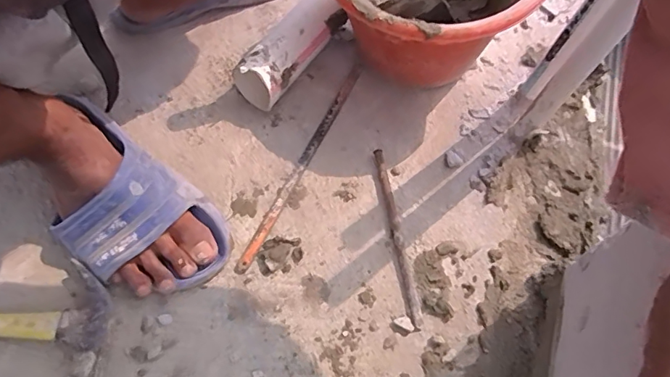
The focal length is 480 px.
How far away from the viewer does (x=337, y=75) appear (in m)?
0.61

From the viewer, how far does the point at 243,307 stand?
18.38 inches

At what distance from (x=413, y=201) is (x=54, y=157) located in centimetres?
35.7

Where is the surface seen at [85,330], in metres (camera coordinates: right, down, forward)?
(-0.218, 0.124, 0.420)

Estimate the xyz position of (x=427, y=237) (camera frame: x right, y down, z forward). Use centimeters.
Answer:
(9.9, 5.3, 51.6)

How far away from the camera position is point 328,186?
1.770 feet

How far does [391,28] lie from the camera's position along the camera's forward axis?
0.46 m

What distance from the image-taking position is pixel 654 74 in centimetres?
23.5

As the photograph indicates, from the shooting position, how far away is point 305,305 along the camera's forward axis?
47.2 cm

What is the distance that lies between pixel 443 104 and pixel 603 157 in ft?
0.66

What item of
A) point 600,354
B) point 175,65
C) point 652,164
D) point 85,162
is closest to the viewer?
point 652,164

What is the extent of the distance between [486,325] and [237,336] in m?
0.24

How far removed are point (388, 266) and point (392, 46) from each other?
0.783 feet

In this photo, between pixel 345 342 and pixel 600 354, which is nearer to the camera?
pixel 600 354

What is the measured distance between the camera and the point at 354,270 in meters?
0.49

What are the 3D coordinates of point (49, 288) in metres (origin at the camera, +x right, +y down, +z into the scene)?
(-0.274, 0.096, 0.463)

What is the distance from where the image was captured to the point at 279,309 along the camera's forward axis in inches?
18.38

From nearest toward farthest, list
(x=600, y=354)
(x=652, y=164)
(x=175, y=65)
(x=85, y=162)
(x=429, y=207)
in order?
(x=652, y=164) < (x=600, y=354) < (x=85, y=162) < (x=429, y=207) < (x=175, y=65)

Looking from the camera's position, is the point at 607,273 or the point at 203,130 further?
the point at 203,130

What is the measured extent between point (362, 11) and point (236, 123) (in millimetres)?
202

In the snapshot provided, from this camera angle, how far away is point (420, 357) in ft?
1.49

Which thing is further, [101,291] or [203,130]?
[203,130]

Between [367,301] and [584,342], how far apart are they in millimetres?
191
